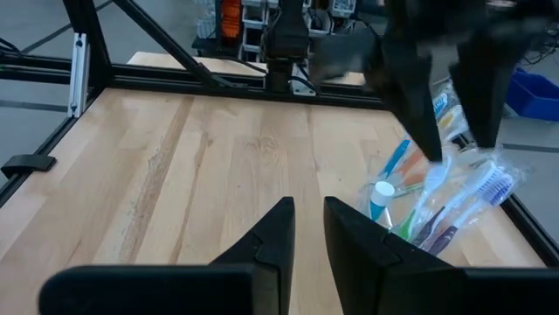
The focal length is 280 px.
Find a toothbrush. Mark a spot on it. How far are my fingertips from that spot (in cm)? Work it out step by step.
Where the fingertips would meet: at (308, 206), depth ≈ 10.9 cm
Toothbrush: at (487, 171), depth ≈ 23.7 cm
Forward = object depth − fingertip depth = 23.7 − 10.9 = 12.8 cm
Right of the fingertips ≈ 16.5 cm
Down from the fingertips ≈ -0.7 cm
Straight-line distance = √(forward² + right² + down²) = √(12.8² + 16.5² + (-0.7)²) = 20.9 cm
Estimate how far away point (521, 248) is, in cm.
39.3
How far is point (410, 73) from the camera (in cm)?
17.3
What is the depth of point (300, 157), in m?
0.488
